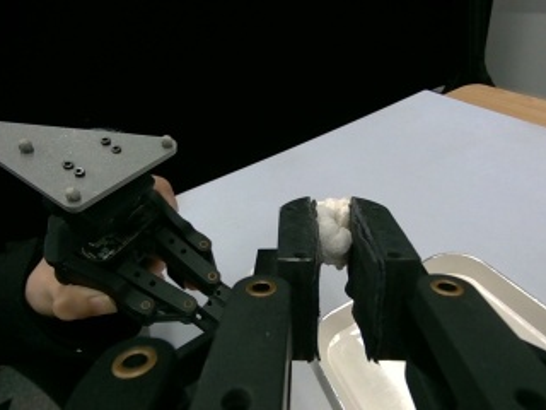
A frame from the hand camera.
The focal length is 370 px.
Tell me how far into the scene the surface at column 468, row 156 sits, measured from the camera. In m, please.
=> 0.426 metres.
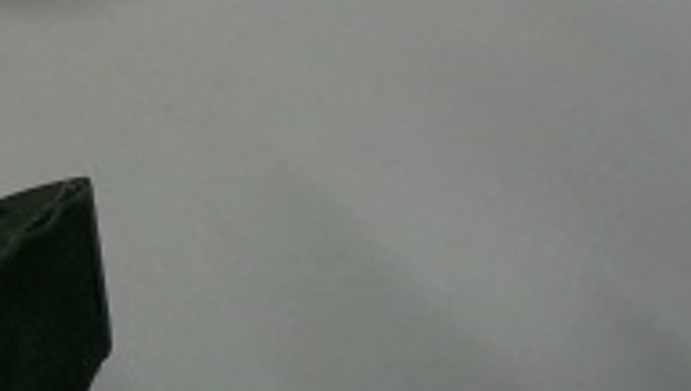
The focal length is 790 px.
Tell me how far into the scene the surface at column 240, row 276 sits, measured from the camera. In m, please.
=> 0.138 metres.
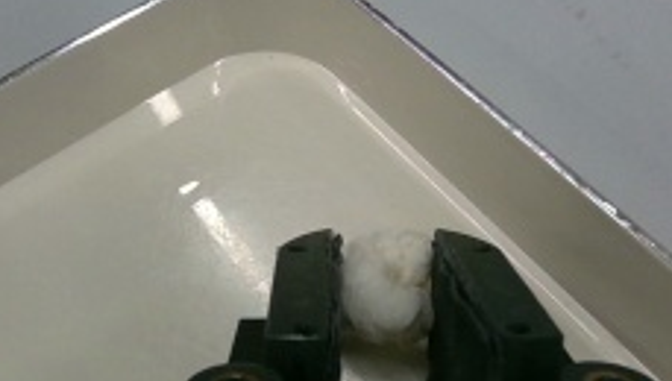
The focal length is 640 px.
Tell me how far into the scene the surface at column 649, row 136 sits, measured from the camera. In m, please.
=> 0.136 metres.
